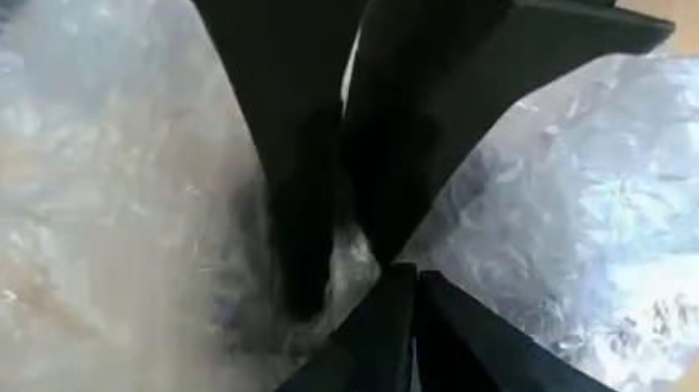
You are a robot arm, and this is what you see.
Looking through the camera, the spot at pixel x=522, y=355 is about 2.7 inches away.
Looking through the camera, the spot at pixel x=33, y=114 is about 6.0 inches away.
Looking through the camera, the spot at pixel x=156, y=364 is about 5.5 inches away.
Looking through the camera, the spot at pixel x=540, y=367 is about 2.6 inches away.
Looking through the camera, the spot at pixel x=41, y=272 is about 5.7 inches away.
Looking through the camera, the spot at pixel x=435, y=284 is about 3.7 inches away.
